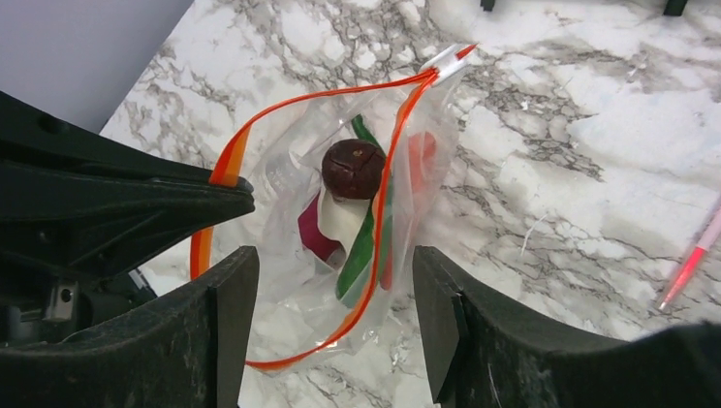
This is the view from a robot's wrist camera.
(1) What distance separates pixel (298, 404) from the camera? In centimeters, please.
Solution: 39.5cm
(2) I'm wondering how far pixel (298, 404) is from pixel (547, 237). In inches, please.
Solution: 10.7in
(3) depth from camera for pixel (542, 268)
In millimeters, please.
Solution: 343mm
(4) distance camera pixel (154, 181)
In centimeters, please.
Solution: 16.9cm
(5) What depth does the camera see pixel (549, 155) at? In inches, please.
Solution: 14.1in
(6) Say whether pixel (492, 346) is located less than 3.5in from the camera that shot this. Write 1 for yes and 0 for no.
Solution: 1
